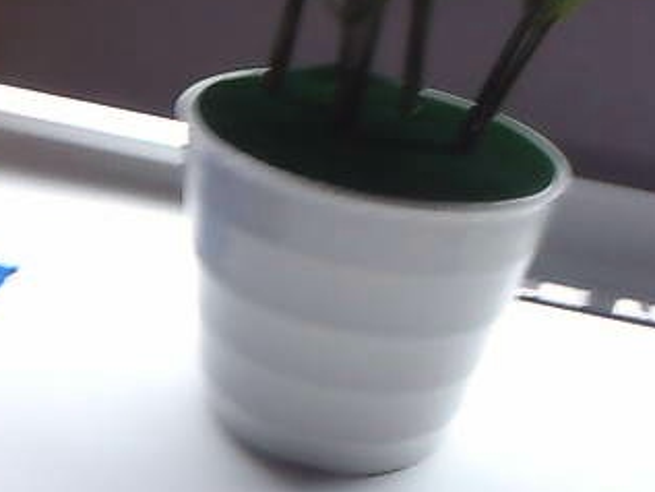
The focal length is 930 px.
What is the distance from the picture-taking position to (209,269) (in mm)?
365

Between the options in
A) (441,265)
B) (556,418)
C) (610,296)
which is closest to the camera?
(441,265)

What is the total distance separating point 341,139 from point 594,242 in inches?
11.88

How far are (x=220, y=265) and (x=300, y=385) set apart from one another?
5.6cm

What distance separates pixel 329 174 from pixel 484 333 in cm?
8.9

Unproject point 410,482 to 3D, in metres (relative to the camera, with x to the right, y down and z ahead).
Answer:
(0.034, 0.097, 0.387)

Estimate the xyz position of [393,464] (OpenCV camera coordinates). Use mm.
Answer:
(27, 90, 386)

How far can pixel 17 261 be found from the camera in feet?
1.67

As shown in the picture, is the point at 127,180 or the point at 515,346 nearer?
the point at 515,346

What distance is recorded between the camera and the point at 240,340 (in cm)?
36.7

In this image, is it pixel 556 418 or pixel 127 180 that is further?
pixel 127 180

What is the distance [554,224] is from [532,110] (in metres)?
0.08

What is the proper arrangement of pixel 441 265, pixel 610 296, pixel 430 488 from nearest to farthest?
pixel 441 265
pixel 430 488
pixel 610 296

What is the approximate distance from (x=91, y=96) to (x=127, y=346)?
0.29m

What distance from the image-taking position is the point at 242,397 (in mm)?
381

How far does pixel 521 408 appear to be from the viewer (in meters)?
0.45

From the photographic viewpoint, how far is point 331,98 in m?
0.41

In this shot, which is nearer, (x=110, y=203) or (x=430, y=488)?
(x=430, y=488)

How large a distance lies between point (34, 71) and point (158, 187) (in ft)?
0.47

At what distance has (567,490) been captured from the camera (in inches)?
15.68

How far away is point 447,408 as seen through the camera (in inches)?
15.20

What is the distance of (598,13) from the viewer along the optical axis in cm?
59.5

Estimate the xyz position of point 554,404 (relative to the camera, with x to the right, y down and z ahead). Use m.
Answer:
(0.113, 0.078, 0.461)
